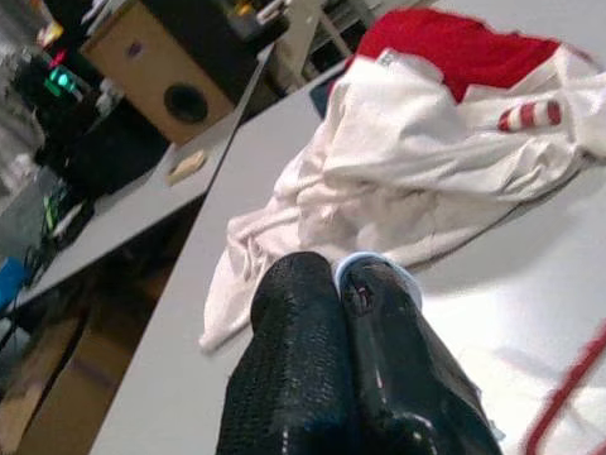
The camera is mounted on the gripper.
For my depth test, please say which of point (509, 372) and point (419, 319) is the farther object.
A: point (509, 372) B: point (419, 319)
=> A
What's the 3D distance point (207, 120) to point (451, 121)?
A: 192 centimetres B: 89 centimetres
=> B
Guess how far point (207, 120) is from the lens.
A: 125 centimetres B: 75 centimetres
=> A
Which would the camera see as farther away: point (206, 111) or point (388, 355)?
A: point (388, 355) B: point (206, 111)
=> B
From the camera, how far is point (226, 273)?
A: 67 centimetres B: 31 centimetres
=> A
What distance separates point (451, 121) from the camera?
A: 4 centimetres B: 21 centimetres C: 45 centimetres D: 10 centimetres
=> C
